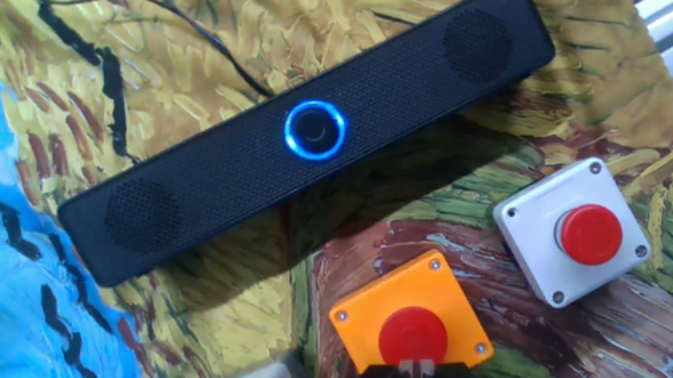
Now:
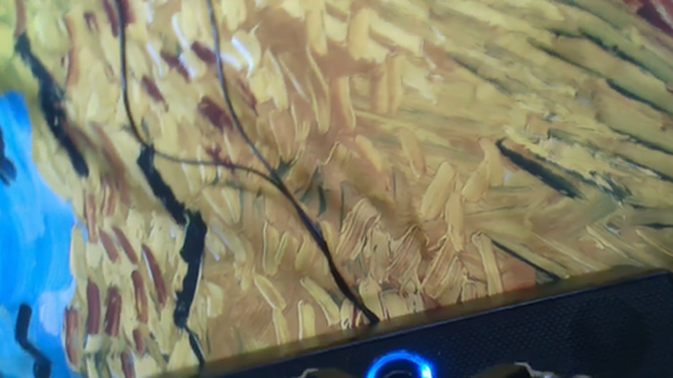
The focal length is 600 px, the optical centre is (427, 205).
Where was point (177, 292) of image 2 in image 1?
[110, 125]
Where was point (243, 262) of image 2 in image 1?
[160, 86]
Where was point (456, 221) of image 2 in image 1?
[338, 4]
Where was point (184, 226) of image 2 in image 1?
[100, 66]
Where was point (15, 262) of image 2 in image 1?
out of view
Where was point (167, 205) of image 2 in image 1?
[78, 50]
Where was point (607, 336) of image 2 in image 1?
[476, 44]
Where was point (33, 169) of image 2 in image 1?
out of view
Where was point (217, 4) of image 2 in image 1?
out of view
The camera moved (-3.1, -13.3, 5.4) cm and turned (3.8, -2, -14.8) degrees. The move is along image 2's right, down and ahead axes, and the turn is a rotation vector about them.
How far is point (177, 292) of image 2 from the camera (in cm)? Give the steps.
In image 1: (110, 125)
Lens distortion: small
Corrected for the turn = (110, 125) rotated by (-3.8, 2, 14.8) degrees = (164, 92)
Disparity in y = 92 - 292 = -200 px
Pixels from centre = 92 - 205 = -113 px
Depth = (focal length * move down - pixels from centre * move ahead) / disparity = (600 * (-13.3) - (-113) * 5.4) / (-200) = (-7980 - (-610.2)) / (-200) = -7369.8 / (-200) = 36.8 cm
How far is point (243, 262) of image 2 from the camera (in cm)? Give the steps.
In image 1: (160, 86)
Lens distortion: small
Corrected for the turn = (160, 86) rotated by (-3.8, 2, 14.8) degrees = (221, 68)
Disparity in y = 68 - 262 = -194 px
Pixels from centre = 68 - 205 = -137 px
Depth = (focal length * move down - pixels from centre * move ahead) / disparity = (600 * (-13.3) - (-137) * 5.4) / (-194) = (-7980 - (-739.8)) / (-194) = -7240.2 / (-194) = 37.3 cm
